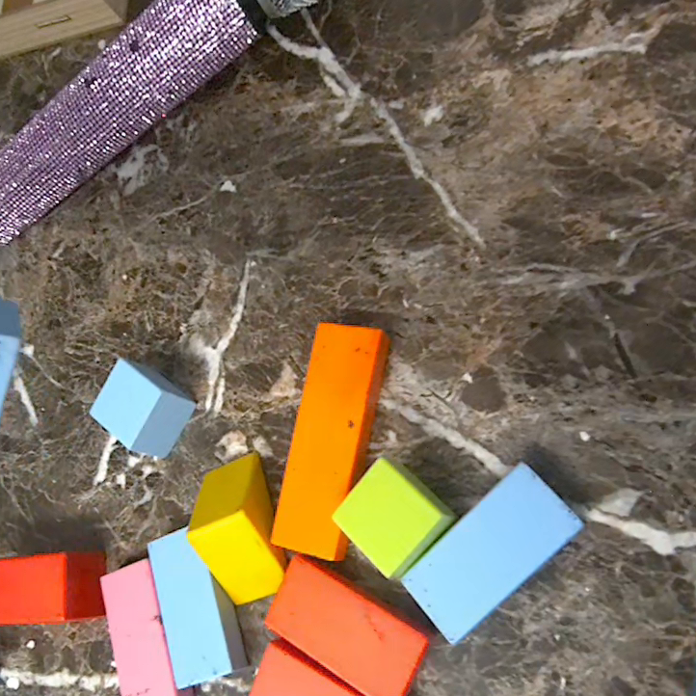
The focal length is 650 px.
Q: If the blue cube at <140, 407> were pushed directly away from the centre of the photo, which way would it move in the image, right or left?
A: left
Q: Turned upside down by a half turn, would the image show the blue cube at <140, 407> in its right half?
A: yes
